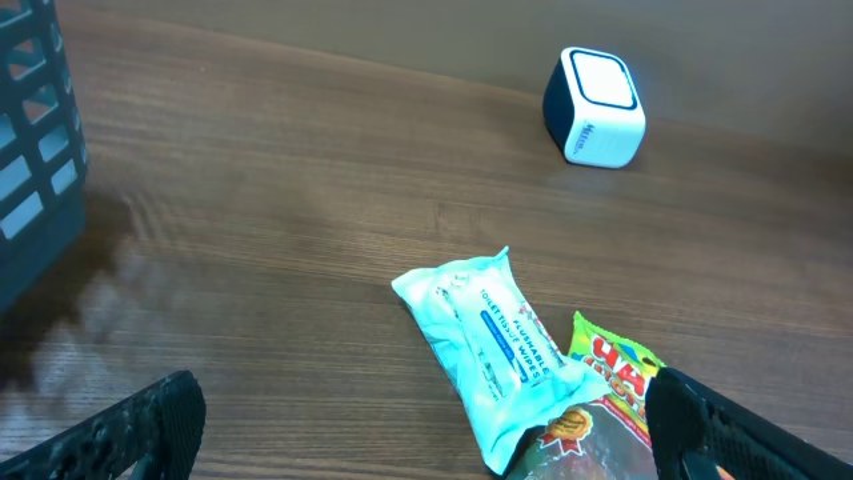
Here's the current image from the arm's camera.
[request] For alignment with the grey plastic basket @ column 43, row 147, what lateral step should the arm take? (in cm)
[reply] 19.4 cm left
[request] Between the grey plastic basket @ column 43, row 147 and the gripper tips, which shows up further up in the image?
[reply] the grey plastic basket @ column 43, row 147
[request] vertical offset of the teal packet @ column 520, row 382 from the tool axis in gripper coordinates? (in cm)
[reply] 8.9 cm down
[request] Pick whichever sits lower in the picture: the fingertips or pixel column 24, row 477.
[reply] pixel column 24, row 477
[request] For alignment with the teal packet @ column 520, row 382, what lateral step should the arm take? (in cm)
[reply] 4.7 cm right
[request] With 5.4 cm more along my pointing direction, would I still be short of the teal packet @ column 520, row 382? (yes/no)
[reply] yes
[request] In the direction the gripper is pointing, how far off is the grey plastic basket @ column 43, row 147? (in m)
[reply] 0.143 m
